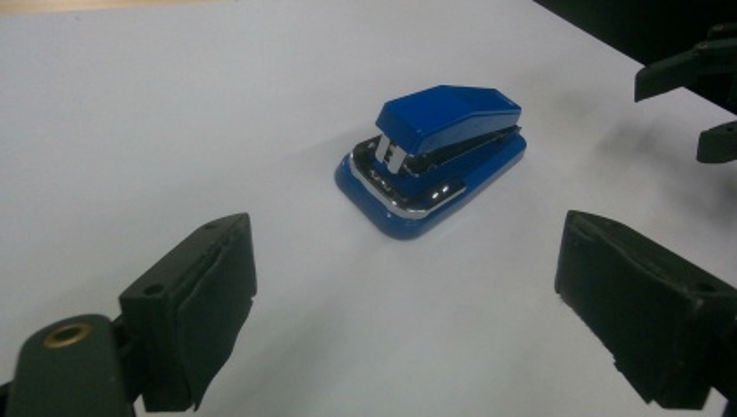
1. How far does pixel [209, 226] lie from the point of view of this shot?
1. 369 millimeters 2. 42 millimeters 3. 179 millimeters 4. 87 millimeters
4. 87 millimeters
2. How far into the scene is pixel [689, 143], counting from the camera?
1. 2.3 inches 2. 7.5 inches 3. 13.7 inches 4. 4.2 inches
3. 13.7 inches
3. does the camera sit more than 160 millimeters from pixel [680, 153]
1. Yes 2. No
1. Yes
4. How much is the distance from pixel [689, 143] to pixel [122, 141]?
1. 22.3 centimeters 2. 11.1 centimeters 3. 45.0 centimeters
3. 45.0 centimeters
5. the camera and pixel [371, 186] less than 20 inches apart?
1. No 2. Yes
2. Yes
